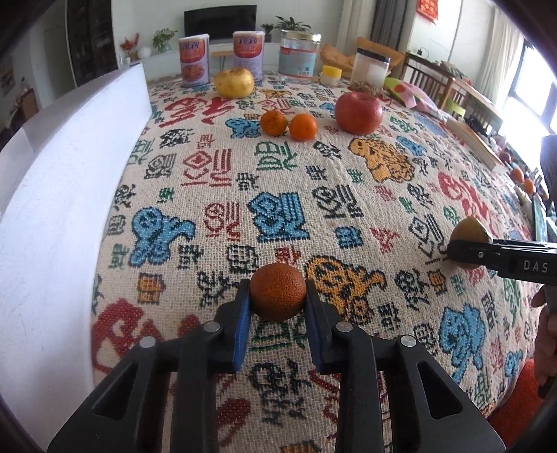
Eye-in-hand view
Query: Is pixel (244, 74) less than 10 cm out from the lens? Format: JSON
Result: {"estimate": false}
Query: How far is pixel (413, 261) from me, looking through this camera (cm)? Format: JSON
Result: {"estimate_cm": 15.1}
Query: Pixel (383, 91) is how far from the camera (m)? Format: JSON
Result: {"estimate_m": 0.460}
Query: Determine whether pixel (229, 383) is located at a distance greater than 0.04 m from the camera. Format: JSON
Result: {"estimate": true}
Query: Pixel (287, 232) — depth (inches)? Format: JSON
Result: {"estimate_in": 6.3}
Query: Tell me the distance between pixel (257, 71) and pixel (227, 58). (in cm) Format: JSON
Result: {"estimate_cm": 226.4}
